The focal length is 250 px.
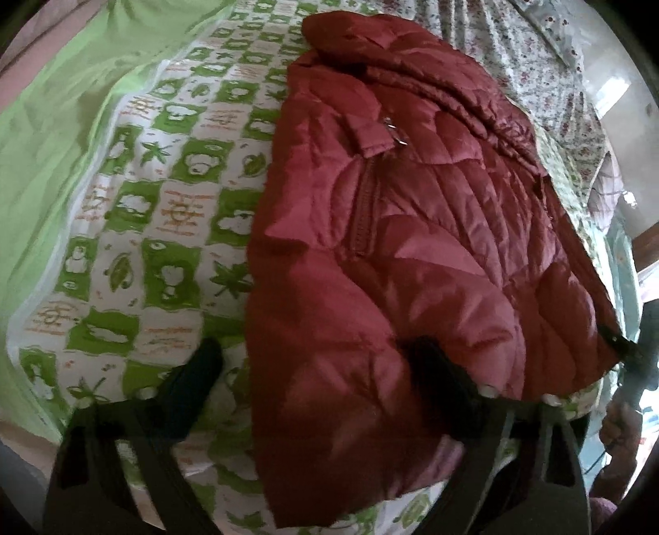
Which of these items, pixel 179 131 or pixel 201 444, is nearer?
pixel 201 444

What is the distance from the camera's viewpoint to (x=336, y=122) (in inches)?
6.37

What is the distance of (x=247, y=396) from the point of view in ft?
0.348

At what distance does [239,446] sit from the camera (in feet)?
0.308

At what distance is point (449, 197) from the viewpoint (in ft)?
0.570

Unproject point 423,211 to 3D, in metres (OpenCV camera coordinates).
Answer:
(0.071, -0.040, 0.162)

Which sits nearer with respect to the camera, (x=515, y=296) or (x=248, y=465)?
(x=248, y=465)

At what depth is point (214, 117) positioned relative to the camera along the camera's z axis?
17.4 centimetres

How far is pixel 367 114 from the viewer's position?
18.2 centimetres

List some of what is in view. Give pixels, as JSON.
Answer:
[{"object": "plain light-green sheet", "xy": [45, 165]}]

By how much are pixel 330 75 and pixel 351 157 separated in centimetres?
11.6

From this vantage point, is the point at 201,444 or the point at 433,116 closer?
the point at 201,444

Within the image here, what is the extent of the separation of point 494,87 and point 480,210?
0.292m

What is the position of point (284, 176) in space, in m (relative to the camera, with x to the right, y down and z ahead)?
(-0.018, -0.050, 0.128)

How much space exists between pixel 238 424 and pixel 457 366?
0.324 ft

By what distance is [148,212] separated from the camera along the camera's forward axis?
0.133 m

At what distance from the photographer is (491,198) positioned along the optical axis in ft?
0.650

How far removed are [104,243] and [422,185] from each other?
0.726 feet
